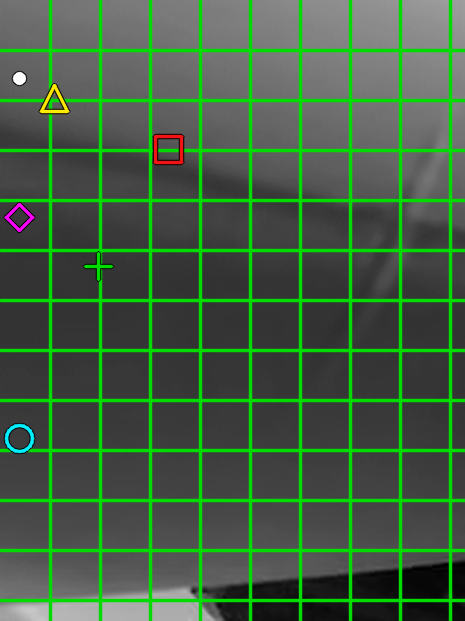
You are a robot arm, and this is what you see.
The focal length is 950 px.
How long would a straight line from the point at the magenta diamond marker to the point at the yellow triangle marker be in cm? 0.6
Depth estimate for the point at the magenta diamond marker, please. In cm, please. 4.5
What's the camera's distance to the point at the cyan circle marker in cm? 4.7
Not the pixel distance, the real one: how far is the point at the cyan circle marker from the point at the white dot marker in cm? 1.8
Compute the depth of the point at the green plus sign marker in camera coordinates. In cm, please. 4.7
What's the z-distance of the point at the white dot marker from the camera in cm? 4.5
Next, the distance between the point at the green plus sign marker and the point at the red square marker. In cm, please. 0.7
